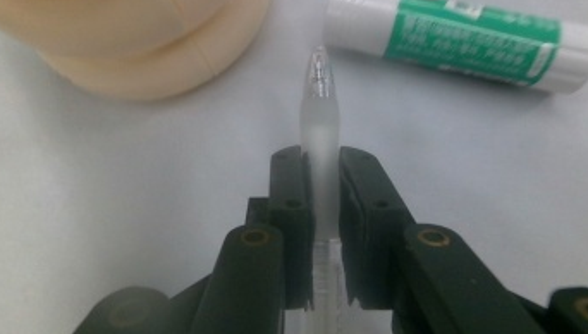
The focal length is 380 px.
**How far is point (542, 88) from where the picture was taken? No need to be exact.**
approximately 14 cm

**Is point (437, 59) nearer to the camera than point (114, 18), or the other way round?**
point (114, 18)

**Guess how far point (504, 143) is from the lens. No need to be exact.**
approximately 15 cm

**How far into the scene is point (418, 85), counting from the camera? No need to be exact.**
approximately 15 cm

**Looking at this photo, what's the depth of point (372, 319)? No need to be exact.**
approximately 13 cm

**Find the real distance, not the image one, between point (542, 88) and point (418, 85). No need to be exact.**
approximately 4 cm

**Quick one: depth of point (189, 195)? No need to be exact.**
approximately 15 cm

